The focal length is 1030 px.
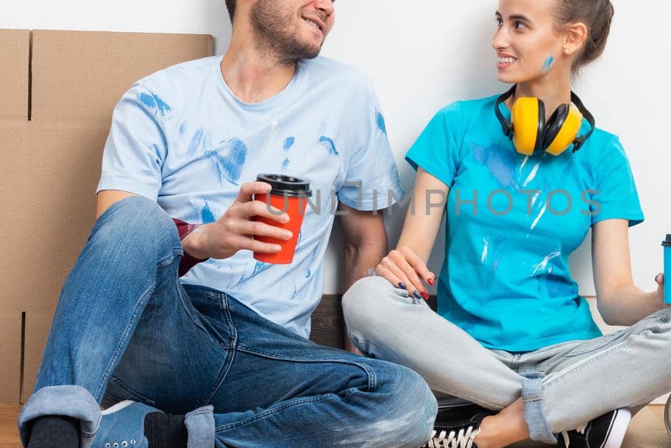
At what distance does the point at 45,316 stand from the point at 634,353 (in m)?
1.25

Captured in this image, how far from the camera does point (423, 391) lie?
5.77 feet

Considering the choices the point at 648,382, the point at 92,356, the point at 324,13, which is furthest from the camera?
the point at 324,13

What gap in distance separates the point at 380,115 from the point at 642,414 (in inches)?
34.8

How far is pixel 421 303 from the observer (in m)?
1.92

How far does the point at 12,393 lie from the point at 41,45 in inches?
29.4

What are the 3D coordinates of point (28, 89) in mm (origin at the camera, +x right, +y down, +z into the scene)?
(-657, -289, 2267)

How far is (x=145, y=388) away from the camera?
1.91m

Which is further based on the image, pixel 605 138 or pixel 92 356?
pixel 605 138

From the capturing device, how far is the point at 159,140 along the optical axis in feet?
6.75

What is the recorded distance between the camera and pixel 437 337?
6.20ft

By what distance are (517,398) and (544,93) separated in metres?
0.64

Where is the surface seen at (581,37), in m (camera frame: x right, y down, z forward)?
(0.51, -0.39, 2.08)

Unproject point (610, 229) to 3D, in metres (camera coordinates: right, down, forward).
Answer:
(0.57, 0.01, 2.10)

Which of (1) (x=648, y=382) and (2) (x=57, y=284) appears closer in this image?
(1) (x=648, y=382)

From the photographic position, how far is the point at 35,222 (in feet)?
7.44

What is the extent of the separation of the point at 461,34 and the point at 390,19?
16 cm

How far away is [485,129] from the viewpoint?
215 cm

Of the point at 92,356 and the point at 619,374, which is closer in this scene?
the point at 92,356

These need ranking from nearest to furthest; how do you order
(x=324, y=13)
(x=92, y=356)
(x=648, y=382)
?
(x=92, y=356)
(x=648, y=382)
(x=324, y=13)

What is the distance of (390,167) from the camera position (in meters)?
2.19

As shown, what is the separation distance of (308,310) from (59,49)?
0.79 metres

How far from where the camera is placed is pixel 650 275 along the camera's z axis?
7.53 ft
